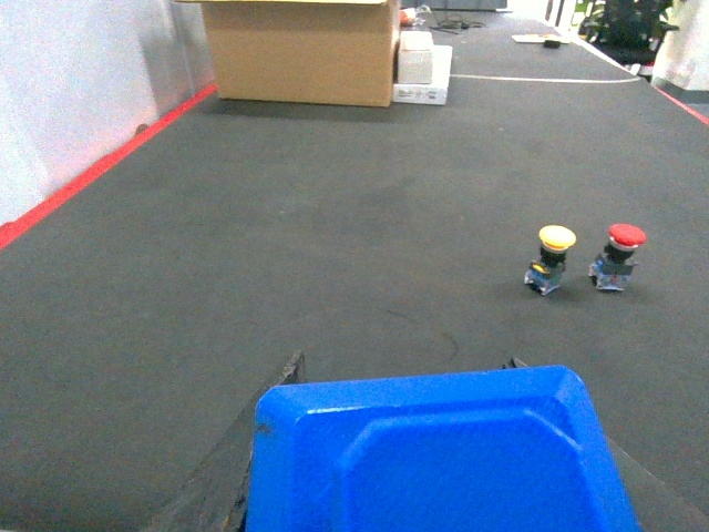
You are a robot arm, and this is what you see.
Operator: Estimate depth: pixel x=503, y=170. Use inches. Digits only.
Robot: 33.3
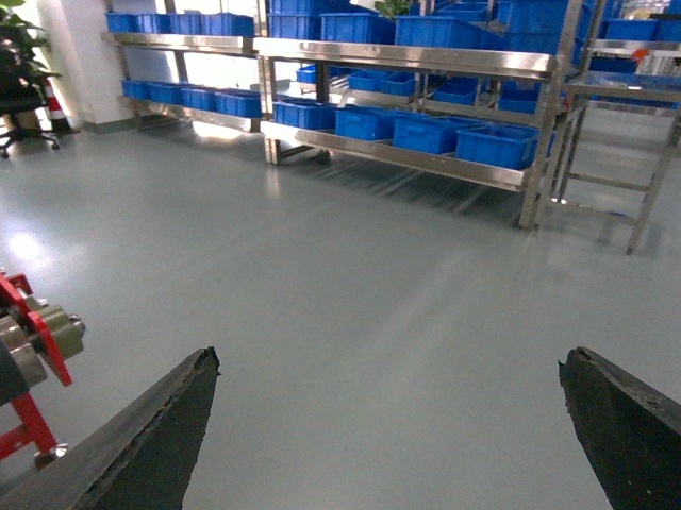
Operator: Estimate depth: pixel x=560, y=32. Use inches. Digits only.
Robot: 87.1
